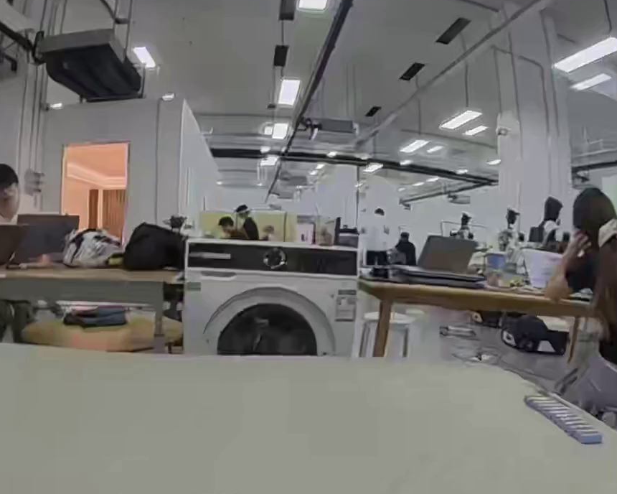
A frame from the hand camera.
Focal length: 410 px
### Depth of point column 67, row 19 from the viewer?
Options: 1.08 meters | 2.36 meters | 5.17 meters
5.17 meters

### Give the depth of point column 152, row 39 relative to the camera.
Options: 3.09 meters | 1.43 meters | 6.69 meters | 0.66 meters
6.69 meters

### camera to point column 354, row 286 distance pls
Options: 1.89 meters | 1.35 meters | 2.65 meters
1.35 meters

### Point column 234, row 95 closer than point column 20, row 296?
Options: Yes | No
No

### Find the depth of point column 130, row 243.
Options: 2.12 meters | 1.34 meters
1.34 meters

### How far into the scene is point column 450, row 210, counting from the camera?
Options: 8.08 meters | 11.44 meters
8.08 meters

